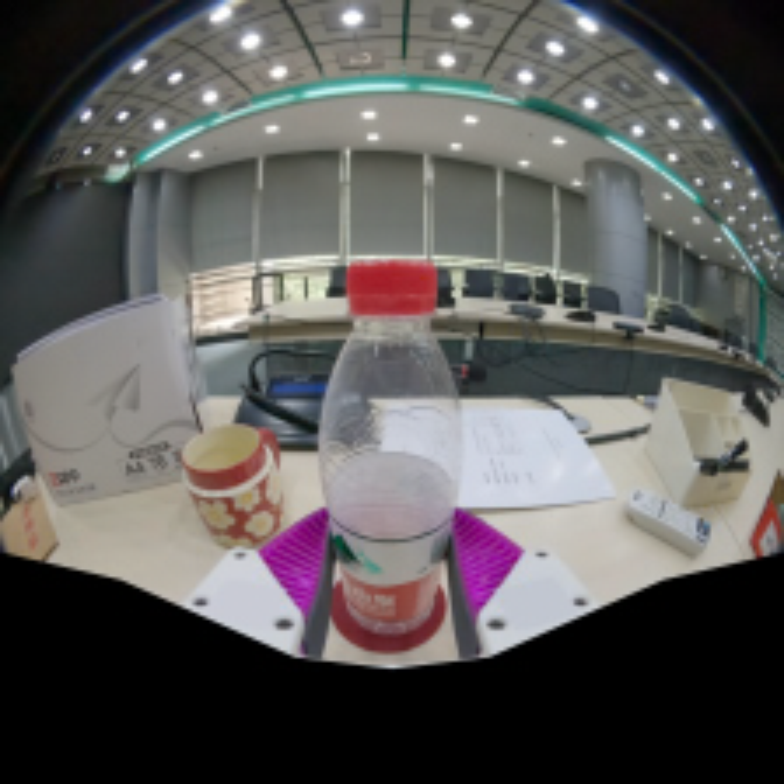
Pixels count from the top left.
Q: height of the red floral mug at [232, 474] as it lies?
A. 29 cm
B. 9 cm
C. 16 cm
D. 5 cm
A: B. 9 cm
